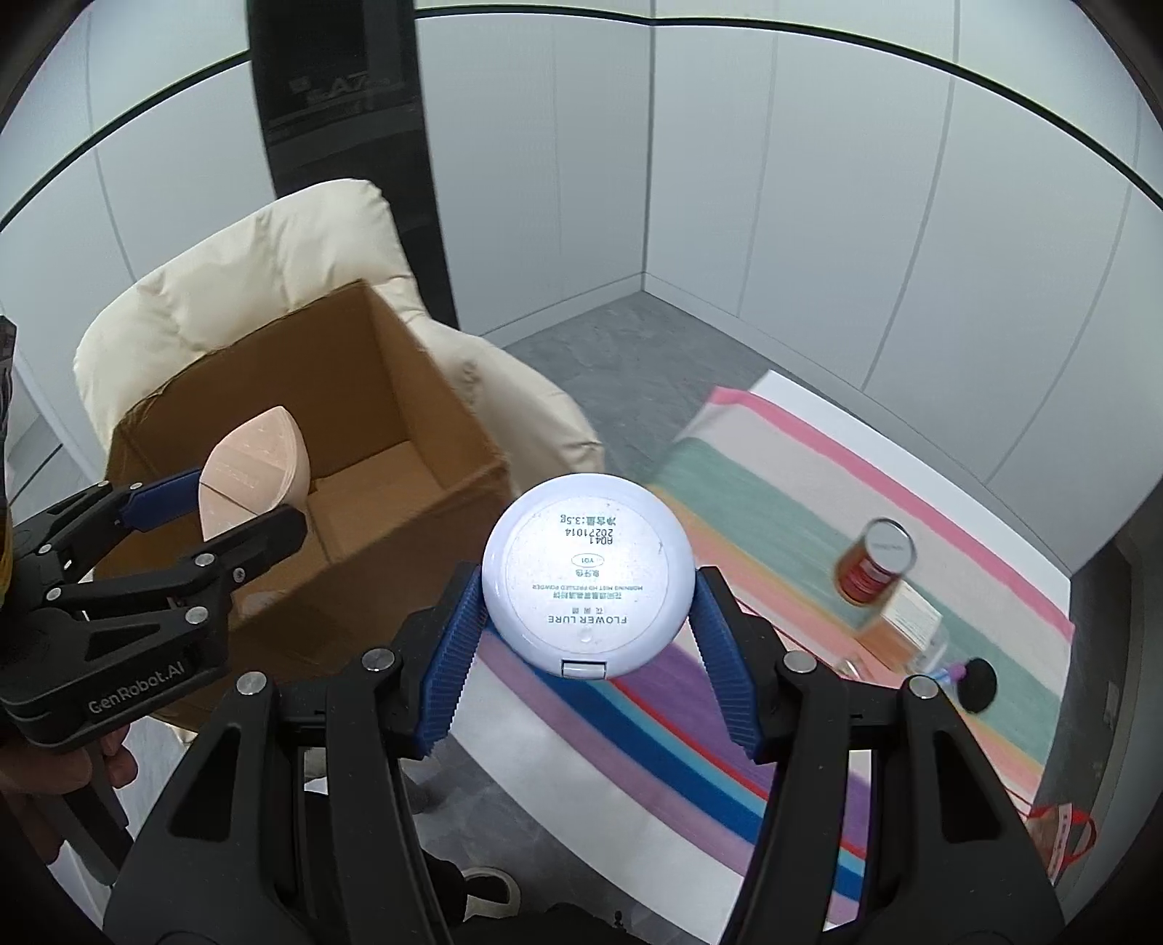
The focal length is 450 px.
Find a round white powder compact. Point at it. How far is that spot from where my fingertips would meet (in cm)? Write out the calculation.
Where the fingertips would meet: pixel (587, 581), depth: about 12.9 cm
Round white powder compact: pixel (584, 574), depth: about 10.9 cm
Forward = object depth - fingertip depth = 10.9 - 12.9 = -2.0 cm
Right of the fingertips: about -0.1 cm
Down from the fingertips: about -0.7 cm
Straight-line distance = sqrt(forward^2 + right^2 + down^2) = sqrt((-2.0)^2 + (-0.1)^2 + (-0.7)^2) = 2.1 cm
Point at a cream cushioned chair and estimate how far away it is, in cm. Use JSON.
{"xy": [291, 276], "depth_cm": 47.3}
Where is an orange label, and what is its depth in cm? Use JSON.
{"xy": [908, 625], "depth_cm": 26.3}
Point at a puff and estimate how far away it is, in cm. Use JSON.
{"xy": [248, 472], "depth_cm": 14.6}
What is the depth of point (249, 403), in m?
0.345
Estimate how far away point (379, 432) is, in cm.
48.2
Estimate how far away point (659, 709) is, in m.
0.287
